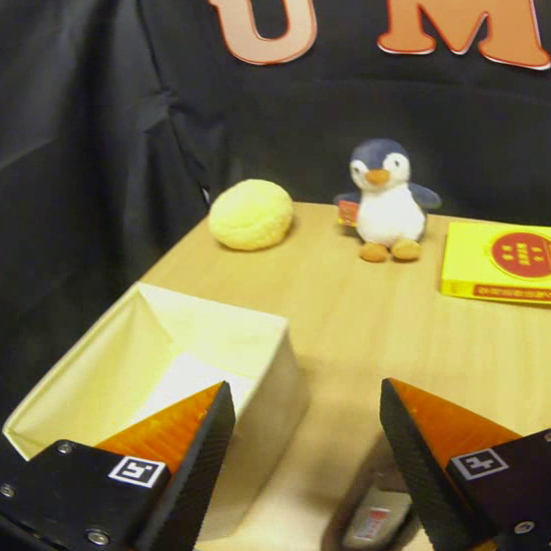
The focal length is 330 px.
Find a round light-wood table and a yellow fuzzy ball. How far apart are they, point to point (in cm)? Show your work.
Round light-wood table: at (500, 360), depth: about 34.8 cm
Yellow fuzzy ball: at (251, 215), depth: about 57.3 cm
Difference in the image plane: about 42.2 cm
Depth difference = 57.3 - 34.8 = 22.5 cm
Total distance = sqrt(difference in the image plane^2 + depth difference^2) = sqrt(42.2^2 + 22.5^2) = 47.8 cm
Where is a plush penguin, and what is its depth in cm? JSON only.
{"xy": [387, 201], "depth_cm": 52.5}
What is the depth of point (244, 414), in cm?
20.4
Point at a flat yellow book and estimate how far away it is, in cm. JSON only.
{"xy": [518, 264], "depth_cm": 42.0}
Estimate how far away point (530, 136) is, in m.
0.507
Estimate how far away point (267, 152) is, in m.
0.873
